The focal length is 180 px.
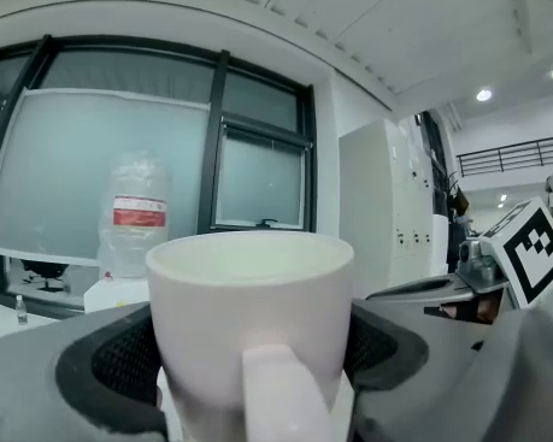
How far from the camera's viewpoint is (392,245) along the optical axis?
0.987 m

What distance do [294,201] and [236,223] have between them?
55.9 centimetres

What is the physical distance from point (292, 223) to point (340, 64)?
1.625 metres

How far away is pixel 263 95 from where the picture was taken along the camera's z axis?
4.857ft

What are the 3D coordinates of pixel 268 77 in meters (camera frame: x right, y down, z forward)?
(-0.043, -1.350, 1.442)

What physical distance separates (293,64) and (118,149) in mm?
1588

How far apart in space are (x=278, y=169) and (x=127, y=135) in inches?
45.59

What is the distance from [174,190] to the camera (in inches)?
41.29

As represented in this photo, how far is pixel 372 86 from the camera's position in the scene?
1694 millimetres

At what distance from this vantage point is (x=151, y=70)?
0.942m

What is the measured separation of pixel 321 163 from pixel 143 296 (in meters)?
1.529

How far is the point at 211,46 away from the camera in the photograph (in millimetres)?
1063

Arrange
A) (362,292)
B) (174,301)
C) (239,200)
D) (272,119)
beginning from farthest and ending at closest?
1. (272,119)
2. (239,200)
3. (362,292)
4. (174,301)

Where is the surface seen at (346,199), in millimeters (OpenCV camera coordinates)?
(509, -154, 1298)

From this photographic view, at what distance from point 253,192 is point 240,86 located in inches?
38.73

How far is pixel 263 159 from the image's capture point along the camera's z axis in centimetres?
140.4

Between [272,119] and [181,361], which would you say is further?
[272,119]

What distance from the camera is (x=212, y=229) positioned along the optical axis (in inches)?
44.51

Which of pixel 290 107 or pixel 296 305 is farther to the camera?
pixel 290 107

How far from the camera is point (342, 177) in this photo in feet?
4.377

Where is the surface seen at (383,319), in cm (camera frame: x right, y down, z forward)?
(5.1, 4.6, 7.6)

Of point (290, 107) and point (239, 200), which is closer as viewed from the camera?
point (239, 200)

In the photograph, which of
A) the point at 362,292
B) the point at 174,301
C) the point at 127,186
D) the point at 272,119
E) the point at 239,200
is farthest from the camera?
the point at 272,119
